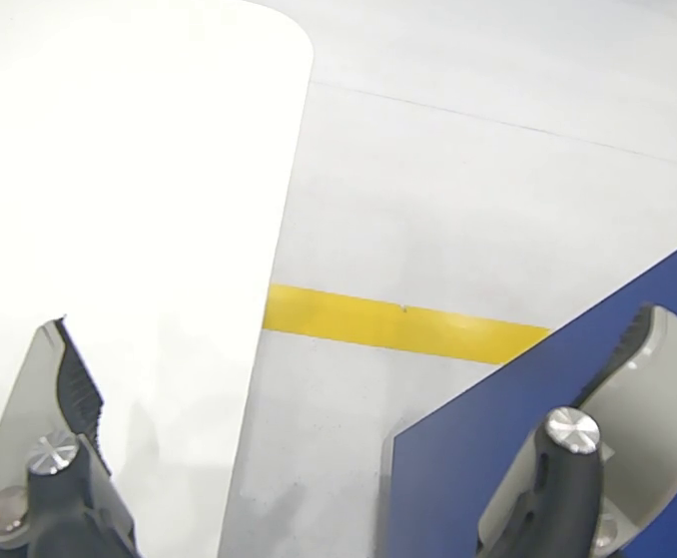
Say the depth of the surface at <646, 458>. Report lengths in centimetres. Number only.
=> 8.2
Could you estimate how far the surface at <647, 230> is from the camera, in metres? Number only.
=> 1.172
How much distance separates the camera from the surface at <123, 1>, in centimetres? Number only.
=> 33.4
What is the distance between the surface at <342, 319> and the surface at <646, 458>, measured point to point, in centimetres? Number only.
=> 84.3
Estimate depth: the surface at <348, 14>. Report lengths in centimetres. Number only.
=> 134.9
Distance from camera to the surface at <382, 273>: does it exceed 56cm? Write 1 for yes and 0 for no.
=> 1
